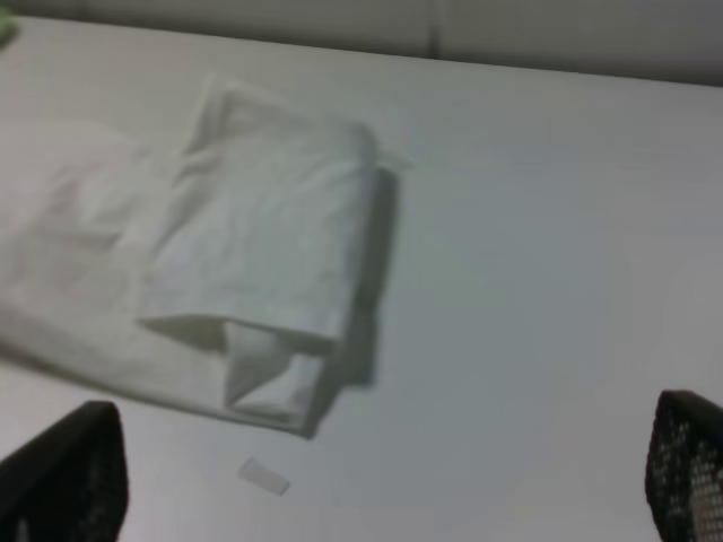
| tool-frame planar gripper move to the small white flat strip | 54mm to the left and 159mm down |
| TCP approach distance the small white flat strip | 189mm |
